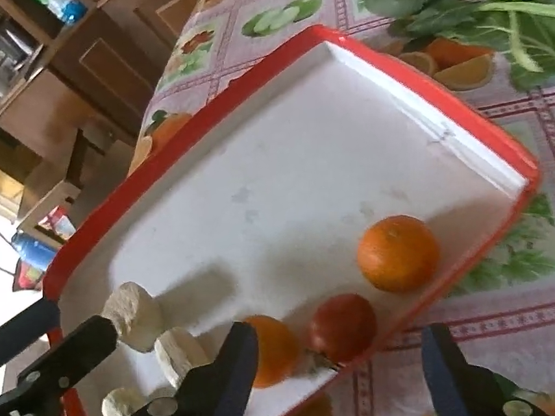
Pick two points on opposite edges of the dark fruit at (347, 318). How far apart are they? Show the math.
True span ≈ 3.0 cm
Edges: (325, 356), (361, 297)
Span in pixels = √((361 − 325)² + (356 − 297)²) = 69 px
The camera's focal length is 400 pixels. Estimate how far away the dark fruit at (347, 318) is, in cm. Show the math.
Distance from the camera = focal length × true span ÷ span in pixels = 400 × 3.0 ÷ 69 = 17.4 cm
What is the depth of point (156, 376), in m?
0.21
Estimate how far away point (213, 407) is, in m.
0.08
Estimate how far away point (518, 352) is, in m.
0.16
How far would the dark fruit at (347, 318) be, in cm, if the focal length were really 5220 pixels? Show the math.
Distance from the camera = focal length × true span ÷ span in pixels = 5220 × 3.0 ÷ 69 = 227.0 cm
